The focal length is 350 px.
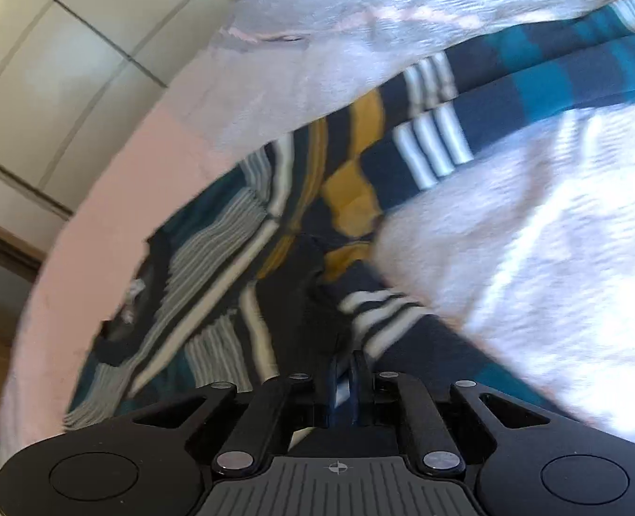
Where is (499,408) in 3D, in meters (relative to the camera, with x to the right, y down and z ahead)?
(0.045, 0.037, 0.073)

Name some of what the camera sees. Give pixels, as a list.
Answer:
- sweater (319, 288)
- pink cover (550, 255)

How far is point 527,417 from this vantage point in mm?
64

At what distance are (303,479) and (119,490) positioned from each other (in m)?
0.032

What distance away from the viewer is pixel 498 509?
39 millimetres

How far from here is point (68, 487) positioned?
3.9 cm

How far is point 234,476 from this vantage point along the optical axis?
2.08 inches

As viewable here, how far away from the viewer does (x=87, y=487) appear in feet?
0.133

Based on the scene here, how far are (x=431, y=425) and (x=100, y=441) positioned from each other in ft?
0.227

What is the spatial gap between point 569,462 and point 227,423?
7.6 cm

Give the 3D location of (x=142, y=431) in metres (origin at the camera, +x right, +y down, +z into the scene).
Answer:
(-0.037, 0.036, 0.060)

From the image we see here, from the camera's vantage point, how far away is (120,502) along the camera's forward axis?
4.0cm

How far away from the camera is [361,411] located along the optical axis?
0.087 metres

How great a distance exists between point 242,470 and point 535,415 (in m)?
0.064

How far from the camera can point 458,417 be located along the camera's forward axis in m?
0.073
